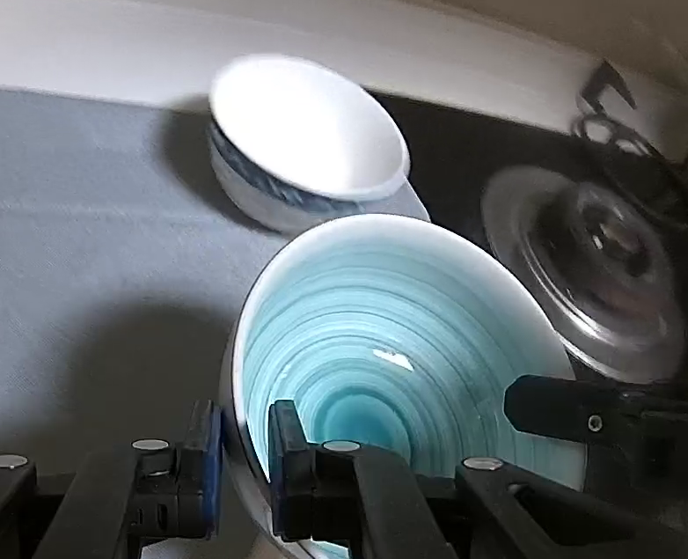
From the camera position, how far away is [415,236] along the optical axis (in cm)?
20.1

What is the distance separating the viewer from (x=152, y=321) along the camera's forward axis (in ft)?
1.000

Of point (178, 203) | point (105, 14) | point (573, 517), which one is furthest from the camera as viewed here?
point (105, 14)

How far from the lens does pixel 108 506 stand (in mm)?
78

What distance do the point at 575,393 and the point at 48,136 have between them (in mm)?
311

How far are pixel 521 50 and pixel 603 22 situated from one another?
0.397 feet

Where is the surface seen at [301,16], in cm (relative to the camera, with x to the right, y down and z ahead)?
(-3.3, -22.7, 52.9)

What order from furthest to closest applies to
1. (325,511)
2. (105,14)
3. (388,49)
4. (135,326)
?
1. (388,49)
2. (105,14)
3. (135,326)
4. (325,511)

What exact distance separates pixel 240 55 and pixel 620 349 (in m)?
0.365

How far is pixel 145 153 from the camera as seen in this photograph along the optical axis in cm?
36.7

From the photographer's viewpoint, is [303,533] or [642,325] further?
[642,325]

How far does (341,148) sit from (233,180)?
0.290ft

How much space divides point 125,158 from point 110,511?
0.314 metres

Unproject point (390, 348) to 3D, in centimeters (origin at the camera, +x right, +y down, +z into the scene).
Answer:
(1.5, 2.3, 21.4)

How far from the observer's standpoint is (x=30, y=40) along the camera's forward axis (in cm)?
39.6

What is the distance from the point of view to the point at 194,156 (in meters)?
0.384

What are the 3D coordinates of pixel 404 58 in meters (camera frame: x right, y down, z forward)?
(0.061, -0.208, 0.591)

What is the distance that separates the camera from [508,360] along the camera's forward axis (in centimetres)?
20.9

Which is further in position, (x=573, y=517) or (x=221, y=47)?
(x=221, y=47)

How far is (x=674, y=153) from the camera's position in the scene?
710 millimetres

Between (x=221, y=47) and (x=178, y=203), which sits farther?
(x=221, y=47)

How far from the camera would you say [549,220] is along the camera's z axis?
472 mm

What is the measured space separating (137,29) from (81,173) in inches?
6.91
